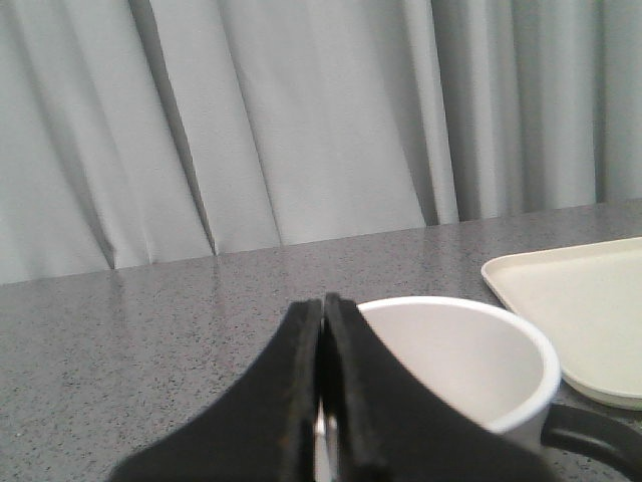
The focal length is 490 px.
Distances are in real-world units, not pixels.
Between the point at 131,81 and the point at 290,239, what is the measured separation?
0.900ft

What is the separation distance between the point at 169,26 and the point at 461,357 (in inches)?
20.37

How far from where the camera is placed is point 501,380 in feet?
0.623

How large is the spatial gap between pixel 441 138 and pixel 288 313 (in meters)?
0.549

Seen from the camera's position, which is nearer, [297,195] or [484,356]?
[484,356]

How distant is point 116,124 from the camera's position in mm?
607

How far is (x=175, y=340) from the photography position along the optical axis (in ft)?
1.383

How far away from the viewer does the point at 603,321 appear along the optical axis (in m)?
0.339

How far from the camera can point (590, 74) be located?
606 mm

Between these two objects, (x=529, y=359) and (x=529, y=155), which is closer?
(x=529, y=359)

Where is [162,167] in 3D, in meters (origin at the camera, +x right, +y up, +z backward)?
(-0.200, 0.065, -0.619)

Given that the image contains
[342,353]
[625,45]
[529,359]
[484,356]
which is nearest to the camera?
[342,353]

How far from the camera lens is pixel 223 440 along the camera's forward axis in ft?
0.204

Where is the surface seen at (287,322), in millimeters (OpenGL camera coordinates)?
(-7, -22, -105)

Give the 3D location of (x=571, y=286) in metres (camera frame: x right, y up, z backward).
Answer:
(0.200, -0.054, -0.398)

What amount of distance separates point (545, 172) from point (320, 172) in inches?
11.58

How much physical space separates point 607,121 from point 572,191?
105 mm

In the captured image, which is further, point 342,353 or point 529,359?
point 529,359

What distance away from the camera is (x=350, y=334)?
0.098 meters

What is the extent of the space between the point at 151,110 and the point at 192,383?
37.5 cm

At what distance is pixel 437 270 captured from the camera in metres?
0.485

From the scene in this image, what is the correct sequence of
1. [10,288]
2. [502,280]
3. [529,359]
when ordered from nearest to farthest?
[529,359]
[502,280]
[10,288]

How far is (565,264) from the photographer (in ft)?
1.454
